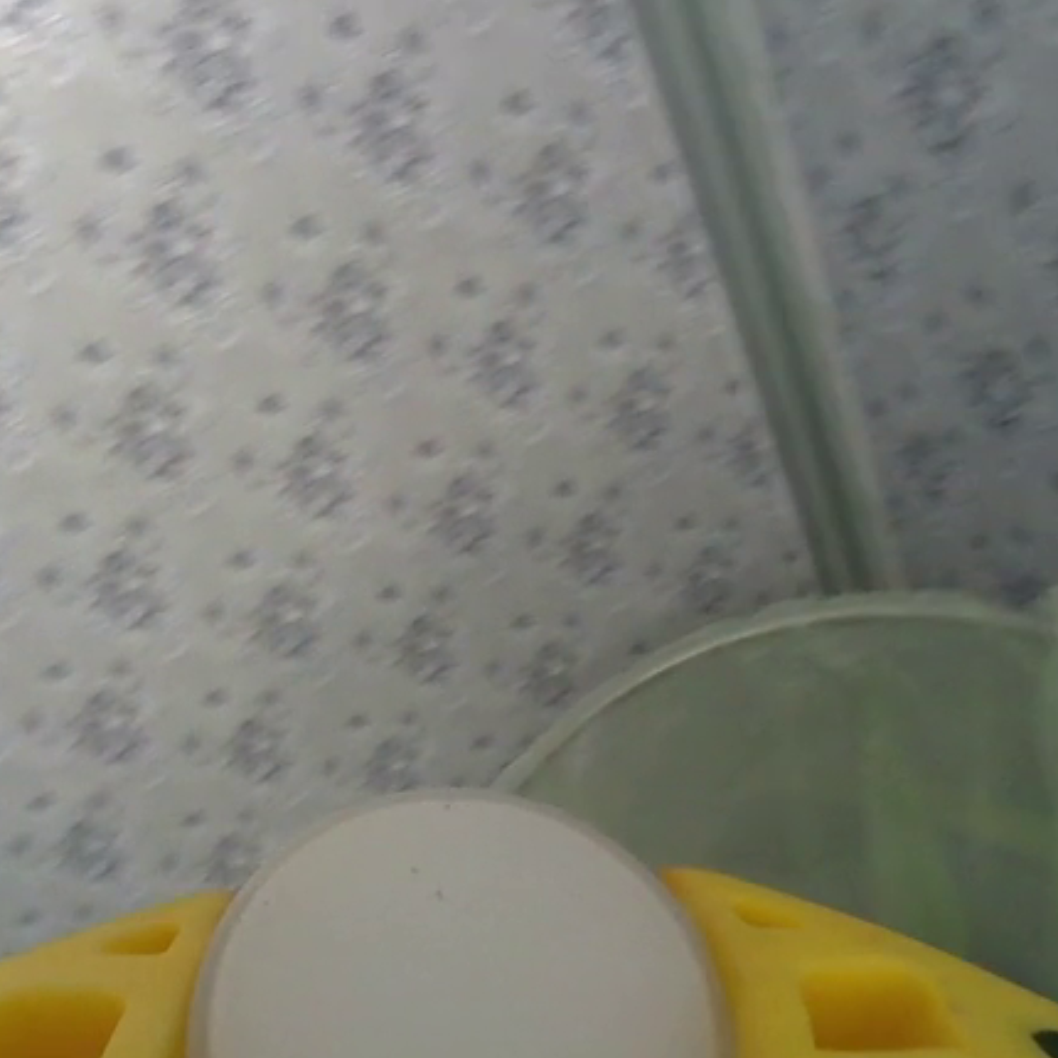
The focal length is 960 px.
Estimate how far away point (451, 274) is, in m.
0.481
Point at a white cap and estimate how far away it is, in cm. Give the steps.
Pixel: (456, 975)
Edges: (202, 975), (714, 975)
Apparent span = 714 - 202 = 512 px
True span ≈ 3.8 cm
Distance from the camera = focal length × true span / apparent span = 960 × 3.8 / 512 = 7.1 cm
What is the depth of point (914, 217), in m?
0.400
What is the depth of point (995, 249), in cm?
36.9
